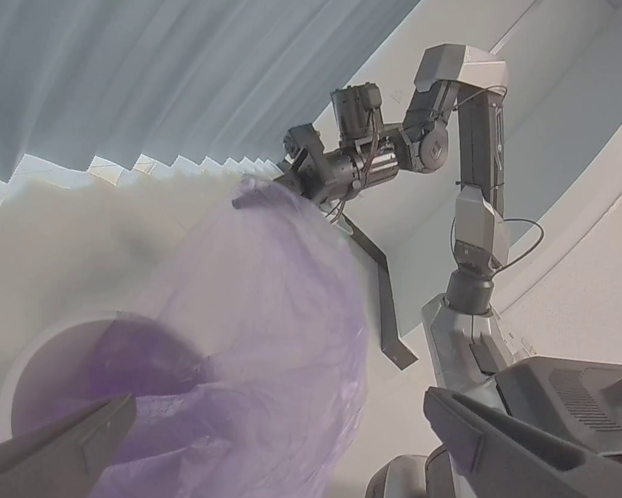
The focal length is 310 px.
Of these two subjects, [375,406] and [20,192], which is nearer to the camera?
[20,192]

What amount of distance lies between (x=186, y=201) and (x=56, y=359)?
34.48 inches

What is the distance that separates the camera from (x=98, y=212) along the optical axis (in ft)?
2.280

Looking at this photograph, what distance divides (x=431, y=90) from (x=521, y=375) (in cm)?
37.6

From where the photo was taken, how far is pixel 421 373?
1.404 metres

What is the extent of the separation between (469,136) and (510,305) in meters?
1.931

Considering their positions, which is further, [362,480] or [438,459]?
[362,480]

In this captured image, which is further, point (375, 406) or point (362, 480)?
point (375, 406)

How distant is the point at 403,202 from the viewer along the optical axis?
2186 mm

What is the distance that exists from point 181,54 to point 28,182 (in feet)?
1.655

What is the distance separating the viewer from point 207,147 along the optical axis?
1.173 meters

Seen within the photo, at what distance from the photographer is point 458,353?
0.457 meters

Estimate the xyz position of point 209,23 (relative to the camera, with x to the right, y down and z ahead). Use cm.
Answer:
(-23.8, -55.8, 63.2)

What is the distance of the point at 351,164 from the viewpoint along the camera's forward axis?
36.7 centimetres

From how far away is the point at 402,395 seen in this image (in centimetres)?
113.3

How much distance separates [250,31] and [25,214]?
2.596 ft

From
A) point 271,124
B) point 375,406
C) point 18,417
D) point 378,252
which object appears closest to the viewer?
point 18,417

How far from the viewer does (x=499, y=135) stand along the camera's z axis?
0.441m

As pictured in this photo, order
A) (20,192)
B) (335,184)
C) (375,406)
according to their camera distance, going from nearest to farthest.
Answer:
(335,184) < (20,192) < (375,406)

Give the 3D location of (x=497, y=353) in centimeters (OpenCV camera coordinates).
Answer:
(30.6, 16.8, 46.0)

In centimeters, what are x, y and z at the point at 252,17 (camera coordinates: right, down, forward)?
(-15.5, -67.5, 76.2)

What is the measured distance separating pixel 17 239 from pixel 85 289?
18.2cm

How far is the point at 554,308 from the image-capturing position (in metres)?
1.867
